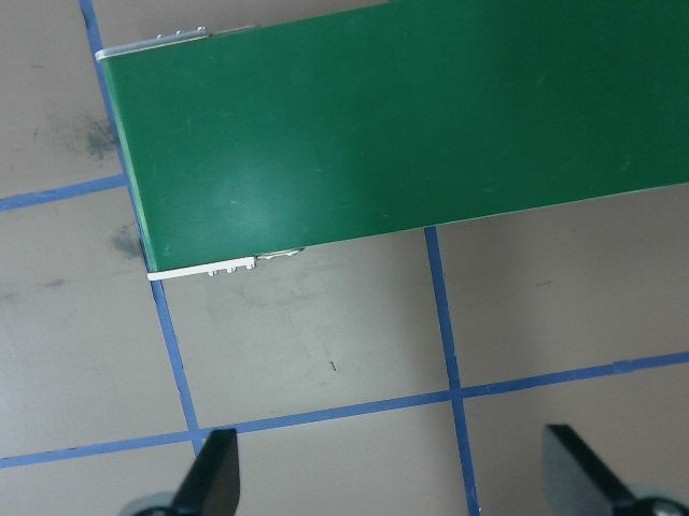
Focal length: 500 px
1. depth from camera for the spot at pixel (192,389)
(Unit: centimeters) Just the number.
44.9
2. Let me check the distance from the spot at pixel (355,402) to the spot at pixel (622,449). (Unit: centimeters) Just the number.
24.3
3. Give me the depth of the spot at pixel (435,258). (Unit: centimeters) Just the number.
42.1
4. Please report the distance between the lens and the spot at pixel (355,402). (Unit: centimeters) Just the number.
44.5
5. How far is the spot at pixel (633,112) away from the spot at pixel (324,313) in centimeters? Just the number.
27.6
